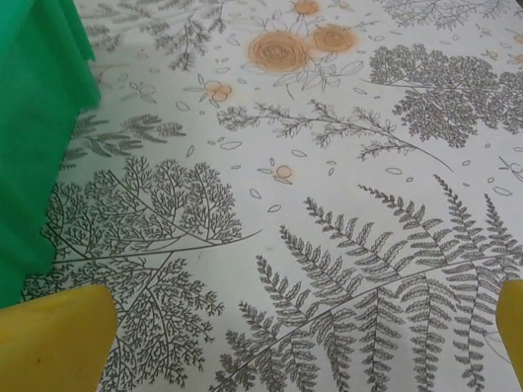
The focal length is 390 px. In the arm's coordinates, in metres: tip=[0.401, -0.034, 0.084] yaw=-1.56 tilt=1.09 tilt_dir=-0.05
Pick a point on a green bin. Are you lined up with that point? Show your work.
Green bin: at (23, 96)
Where the gripper would land if it went straight down: (286, 355)
Gap right in the image ~ -0.106 m
Gap up in the image ~ 0.080 m
Image right, in the arm's axes = (cos(yaw), sin(yaw)) = (cos(-1.56), sin(-1.56)) = (0.011, -1.000)
Image up, in the arm's axes = (-sin(yaw), cos(yaw)) = (1.000, 0.011)
Move = gap right * image right + gap up * image up = -0.106 * (0.011, -1.000) + 0.080 * (1.000, 0.011) = (0.079, 0.107) m
Target = tip + move = (0.401, -0.034) + (0.079, 0.107) = (0.480, 0.073) m
Length of the move = sqrt(0.079**2 + 0.107**2) = 0.133 m
Lined up (within 0.02 m)? 0.133 >= 0.02, so no
